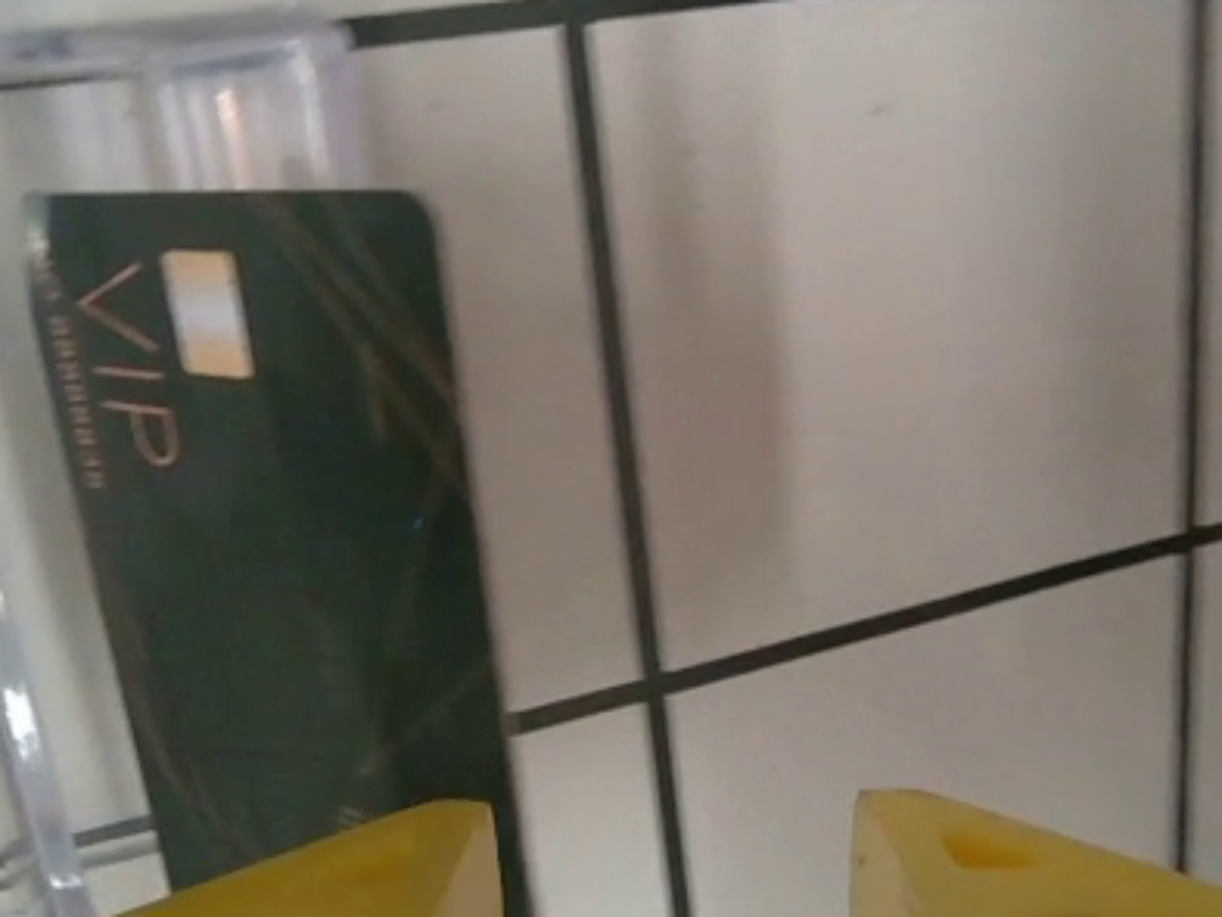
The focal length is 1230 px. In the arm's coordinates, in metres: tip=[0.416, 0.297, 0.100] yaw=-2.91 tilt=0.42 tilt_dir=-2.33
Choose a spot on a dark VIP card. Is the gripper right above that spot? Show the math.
Dark VIP card: pixel (290, 573)
Going straight down, the gripper lands at: (450, 519)
Error right in the image ≈ -0.025 m
Error up in the image ≈ 0.017 m (measured parallel to the ground, though from here the point appears below the landing spot)
Image right, in the arm's axes = (cos(yaw), sin(yaw)) = (cos(-2.91), sin(-2.91)) = (-0.973, -0.230)
Image up, in the arm's axes = (-sin(yaw), cos(yaw)) = (0.230, -0.973)
Move = error right · image right + error up · image up = -0.025 · (-0.973, -0.230) + 0.017 · (0.230, -0.973) = (0.028, -0.011) m
Goal = tip + move = (0.416, 0.297) + (0.028, -0.011) = (0.444, 0.286) m
Length of the move = √(0.028² + (-0.011)²) = 0.030 m
Lined up (within 0.02 m)? 0.030 ≥ 0.02, so no
